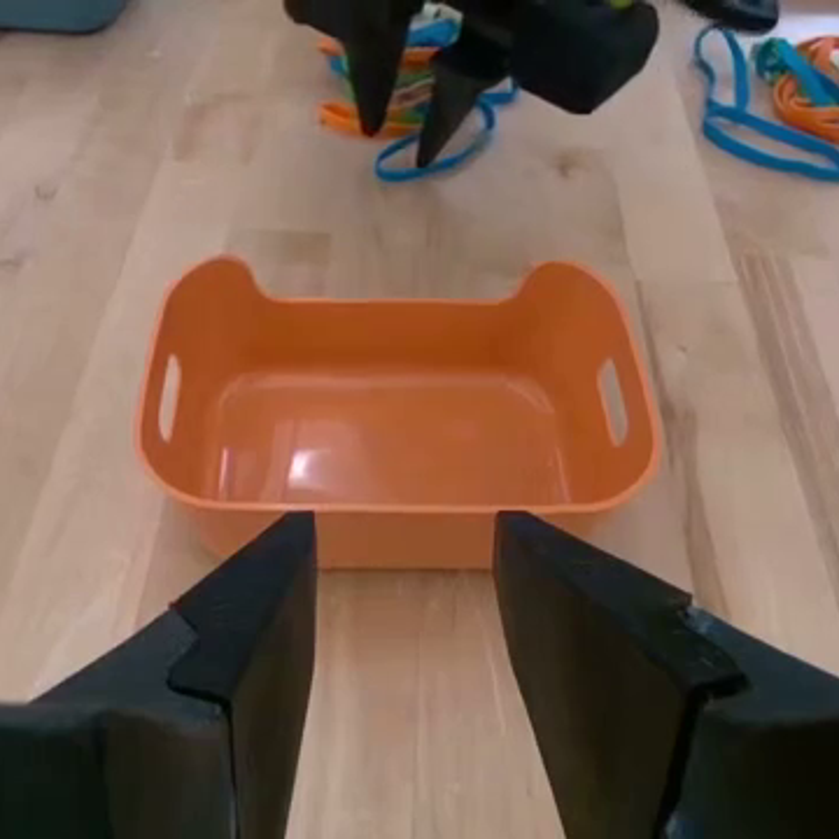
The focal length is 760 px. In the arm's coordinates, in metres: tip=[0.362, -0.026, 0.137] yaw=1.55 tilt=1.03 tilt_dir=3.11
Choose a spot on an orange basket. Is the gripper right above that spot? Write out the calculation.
Orange basket: at (390, 432)
Spot straight below the gripper: (365, 795)
Error right in the picture ≈ 0.011 m
Error up in the picture ≈ 0.125 m
Picture right, in the arm's axes = (cos(yaw), sin(yaw)) = (cos(1.55), sin(1.55)) = (0.021, 1.000)
Picture up, in the arm's axes = (-sin(yaw), cos(yaw)) = (-1.000, 0.021)
Move = error right · picture right + error up · picture up = 0.011 · (0.021, 1.000) + 0.125 · (-1.000, 0.021) = (-0.125, 0.014) m
Goal = tip + move = (0.362, -0.026) + (-0.125, 0.014) = (0.237, -0.012) m
Length of the move = √((-0.125)² + 0.014²) = 0.126 m
Lined up (within 0.02 m)? 0.126 ≥ 0.02, so no
